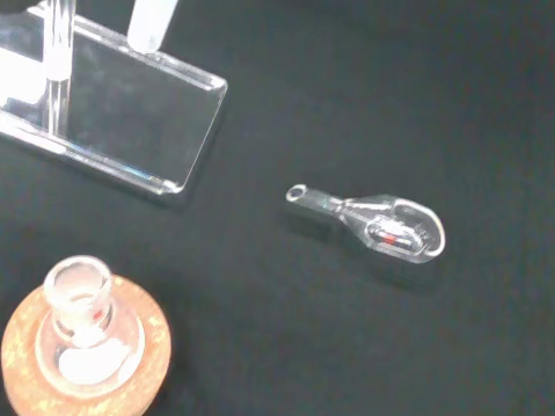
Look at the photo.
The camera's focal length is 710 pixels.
Measured from the camera, the surface at <277, 133> is 47.9 cm away.
In this image, the depth of the surface at <80, 325> is roughly 31.7 cm.
Measured from the camera, the closer of the surface at <198, 146> and the surface at <496, 166> is the surface at <198, 146>.
From the surface at <496, 166> to the surface at <196, 108> it is 22.5 cm.
Seen from the camera, the surface at <196, 108> lies at a depth of 46.8 cm.
The range from the camera to the surface at <139, 366> is 34.6 cm.
Seen from the camera, the surface at <386, 374> lies at a depth of 41.6 cm.
